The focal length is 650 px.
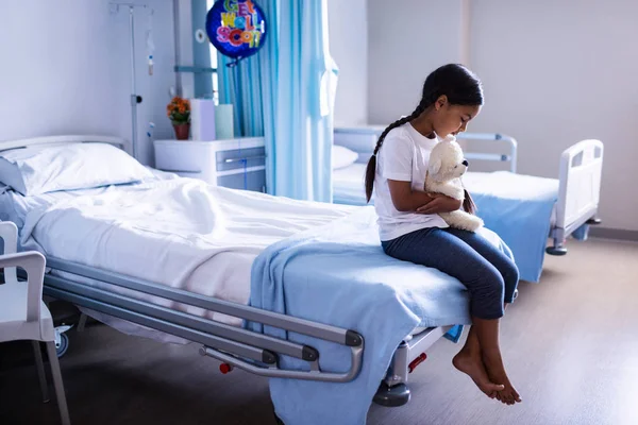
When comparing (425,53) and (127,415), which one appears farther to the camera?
(425,53)

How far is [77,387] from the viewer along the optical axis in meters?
2.45

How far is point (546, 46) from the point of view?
4.94 m

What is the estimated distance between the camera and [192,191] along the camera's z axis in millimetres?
2963

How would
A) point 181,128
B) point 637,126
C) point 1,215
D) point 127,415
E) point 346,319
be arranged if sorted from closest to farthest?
1. point 346,319
2. point 127,415
3. point 1,215
4. point 181,128
5. point 637,126

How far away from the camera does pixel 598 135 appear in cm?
484

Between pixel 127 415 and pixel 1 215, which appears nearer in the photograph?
pixel 127 415

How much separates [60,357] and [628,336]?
8.14 ft

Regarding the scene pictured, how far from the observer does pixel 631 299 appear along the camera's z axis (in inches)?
136

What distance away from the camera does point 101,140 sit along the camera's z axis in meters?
3.49

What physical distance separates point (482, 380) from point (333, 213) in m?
0.99

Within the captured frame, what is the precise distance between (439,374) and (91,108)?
231cm

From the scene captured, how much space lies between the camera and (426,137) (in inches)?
78.9

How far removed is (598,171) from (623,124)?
1046mm

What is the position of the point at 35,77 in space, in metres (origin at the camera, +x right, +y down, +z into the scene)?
(-1.40, -0.67, 3.23)

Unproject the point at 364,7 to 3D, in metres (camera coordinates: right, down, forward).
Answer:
(0.38, -1.71, 5.47)

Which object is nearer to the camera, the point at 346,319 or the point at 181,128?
the point at 346,319

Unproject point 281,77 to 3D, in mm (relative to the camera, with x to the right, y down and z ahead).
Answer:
(-215, -772, 3717)

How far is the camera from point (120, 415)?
222 cm

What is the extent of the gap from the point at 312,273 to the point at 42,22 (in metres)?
2.24

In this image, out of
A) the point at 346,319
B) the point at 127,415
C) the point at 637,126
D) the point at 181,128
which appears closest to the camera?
the point at 346,319

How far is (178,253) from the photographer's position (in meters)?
2.12

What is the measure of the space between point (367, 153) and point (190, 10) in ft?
5.27
